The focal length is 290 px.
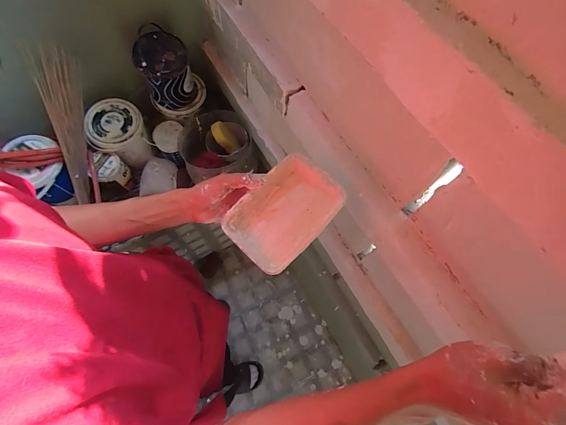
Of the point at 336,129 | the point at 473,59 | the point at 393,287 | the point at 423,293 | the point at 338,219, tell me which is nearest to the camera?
the point at 473,59

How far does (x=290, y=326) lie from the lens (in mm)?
1444

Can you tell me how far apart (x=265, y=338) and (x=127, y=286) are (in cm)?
121.7

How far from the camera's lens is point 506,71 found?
25.3 cm

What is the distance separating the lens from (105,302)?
285 mm

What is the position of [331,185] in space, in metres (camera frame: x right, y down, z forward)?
(0.074, -0.041, 0.451)

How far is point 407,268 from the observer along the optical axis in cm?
49.6

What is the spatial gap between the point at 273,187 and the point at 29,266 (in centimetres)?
31.7

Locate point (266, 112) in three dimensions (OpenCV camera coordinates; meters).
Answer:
(-0.049, -0.305, 0.893)

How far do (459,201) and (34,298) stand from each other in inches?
17.52

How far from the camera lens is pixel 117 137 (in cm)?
93.9

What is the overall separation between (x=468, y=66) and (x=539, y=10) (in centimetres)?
5.6

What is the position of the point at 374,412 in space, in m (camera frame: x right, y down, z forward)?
(0.082, 0.179, 0.263)

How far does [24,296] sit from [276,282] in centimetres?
134.5

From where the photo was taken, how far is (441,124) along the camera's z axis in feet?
0.989

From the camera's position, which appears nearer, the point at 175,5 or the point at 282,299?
the point at 175,5

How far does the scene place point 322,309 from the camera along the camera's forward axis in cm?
145.9

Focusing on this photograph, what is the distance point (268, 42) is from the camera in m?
0.656

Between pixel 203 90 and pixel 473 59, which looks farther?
pixel 203 90

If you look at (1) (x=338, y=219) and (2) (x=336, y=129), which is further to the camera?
(1) (x=338, y=219)

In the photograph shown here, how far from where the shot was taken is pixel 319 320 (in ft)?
4.758

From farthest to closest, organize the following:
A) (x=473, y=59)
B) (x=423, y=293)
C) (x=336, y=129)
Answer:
(x=336, y=129)
(x=423, y=293)
(x=473, y=59)

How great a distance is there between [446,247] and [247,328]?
117.7 centimetres
